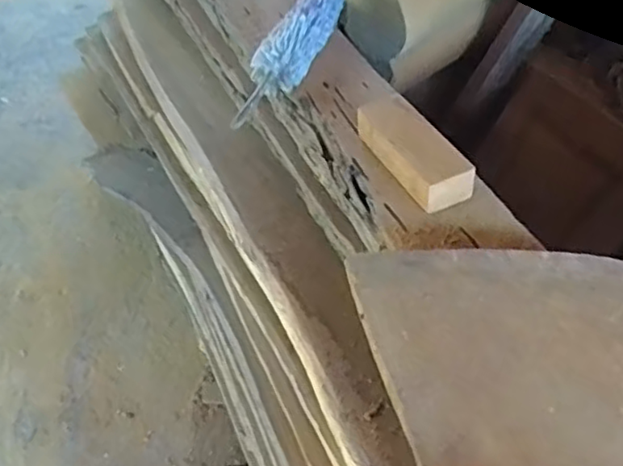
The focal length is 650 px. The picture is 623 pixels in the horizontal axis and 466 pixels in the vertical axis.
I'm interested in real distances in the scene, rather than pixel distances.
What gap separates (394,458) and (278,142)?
46.2 centimetres

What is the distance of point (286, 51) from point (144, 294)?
923 mm

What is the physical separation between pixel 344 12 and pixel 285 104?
0.289 m

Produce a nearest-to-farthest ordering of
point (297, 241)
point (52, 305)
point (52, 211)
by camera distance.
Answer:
1. point (297, 241)
2. point (52, 305)
3. point (52, 211)

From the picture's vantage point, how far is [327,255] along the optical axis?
2.613ft

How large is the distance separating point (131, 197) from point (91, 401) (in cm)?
49.3

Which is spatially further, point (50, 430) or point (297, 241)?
point (50, 430)

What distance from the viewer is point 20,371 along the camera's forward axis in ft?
4.906

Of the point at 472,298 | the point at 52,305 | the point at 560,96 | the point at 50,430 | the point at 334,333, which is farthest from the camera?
the point at 52,305

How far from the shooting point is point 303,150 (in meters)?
0.832

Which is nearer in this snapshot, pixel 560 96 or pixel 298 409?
pixel 298 409

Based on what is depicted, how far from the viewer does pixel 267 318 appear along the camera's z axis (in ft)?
3.089

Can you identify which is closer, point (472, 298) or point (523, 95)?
point (472, 298)

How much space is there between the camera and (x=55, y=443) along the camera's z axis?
1361 mm

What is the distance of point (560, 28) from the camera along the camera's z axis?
1316mm

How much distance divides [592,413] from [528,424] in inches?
1.98

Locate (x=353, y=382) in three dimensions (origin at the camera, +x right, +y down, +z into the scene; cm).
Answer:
(4.4, 15.8, 67.9)

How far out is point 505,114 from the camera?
1.152 m

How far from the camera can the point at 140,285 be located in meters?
1.610

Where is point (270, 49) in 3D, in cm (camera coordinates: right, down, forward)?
(-5.4, -24.0, 85.1)

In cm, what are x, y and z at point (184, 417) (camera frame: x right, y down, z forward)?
(-27.9, 40.4, 140.9)

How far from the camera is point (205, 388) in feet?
4.758

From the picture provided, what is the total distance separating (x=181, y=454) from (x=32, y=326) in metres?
0.514
